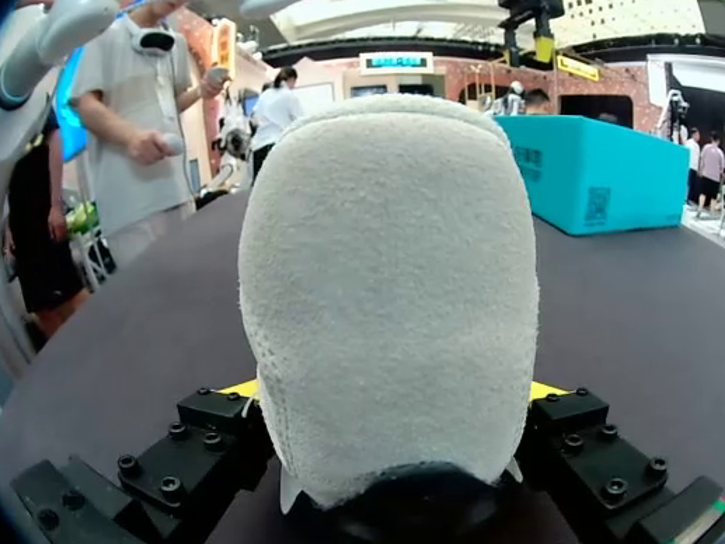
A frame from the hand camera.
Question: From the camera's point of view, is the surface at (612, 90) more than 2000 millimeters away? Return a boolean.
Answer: True

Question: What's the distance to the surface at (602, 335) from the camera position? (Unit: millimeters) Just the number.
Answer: 142

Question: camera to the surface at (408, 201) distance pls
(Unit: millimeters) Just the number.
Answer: 51

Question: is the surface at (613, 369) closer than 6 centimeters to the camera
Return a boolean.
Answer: False

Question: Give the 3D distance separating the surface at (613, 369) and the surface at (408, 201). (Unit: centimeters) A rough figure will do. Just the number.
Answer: 16

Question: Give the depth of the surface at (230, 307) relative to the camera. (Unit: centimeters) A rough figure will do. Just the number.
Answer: 23

